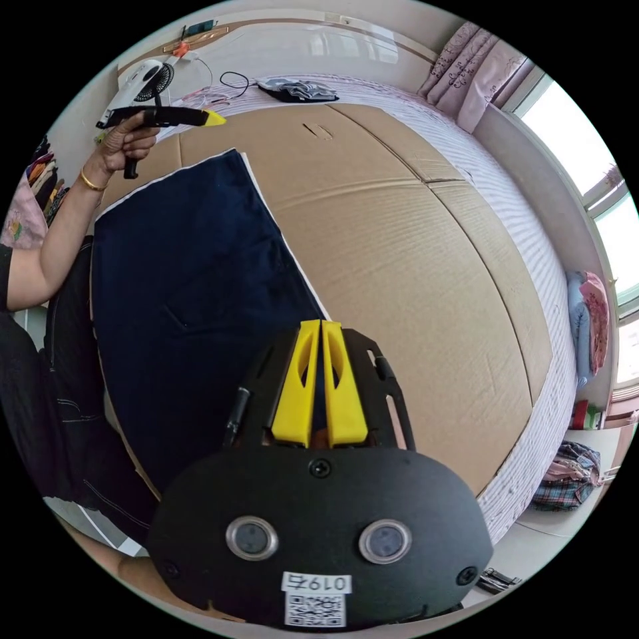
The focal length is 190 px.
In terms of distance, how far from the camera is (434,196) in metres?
0.42

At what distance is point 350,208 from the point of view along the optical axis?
35.8 centimetres

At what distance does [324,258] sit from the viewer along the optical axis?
321 millimetres

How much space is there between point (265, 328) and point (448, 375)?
35.3 centimetres

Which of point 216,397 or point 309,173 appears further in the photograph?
point 309,173

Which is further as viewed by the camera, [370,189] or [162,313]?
[370,189]

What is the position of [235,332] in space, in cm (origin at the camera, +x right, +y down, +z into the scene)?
(-11.7, 1.4, 25.2)

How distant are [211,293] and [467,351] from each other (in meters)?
0.51

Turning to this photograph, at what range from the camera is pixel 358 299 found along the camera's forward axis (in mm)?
315

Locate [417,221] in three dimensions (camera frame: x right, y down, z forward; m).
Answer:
(0.243, -0.245, 0.382)

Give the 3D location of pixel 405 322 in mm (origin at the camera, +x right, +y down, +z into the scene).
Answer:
(160, -1, 320)

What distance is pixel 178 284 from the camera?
0.25 m

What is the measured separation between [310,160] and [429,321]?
48.1 cm

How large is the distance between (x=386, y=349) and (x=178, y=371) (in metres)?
0.34

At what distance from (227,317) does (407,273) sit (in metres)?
0.34

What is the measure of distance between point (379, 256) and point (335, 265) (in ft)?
0.31

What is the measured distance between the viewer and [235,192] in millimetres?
298

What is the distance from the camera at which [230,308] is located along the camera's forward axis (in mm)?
258

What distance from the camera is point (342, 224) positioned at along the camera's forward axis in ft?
1.13

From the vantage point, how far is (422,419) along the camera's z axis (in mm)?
288

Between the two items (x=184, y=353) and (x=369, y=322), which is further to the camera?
(x=369, y=322)
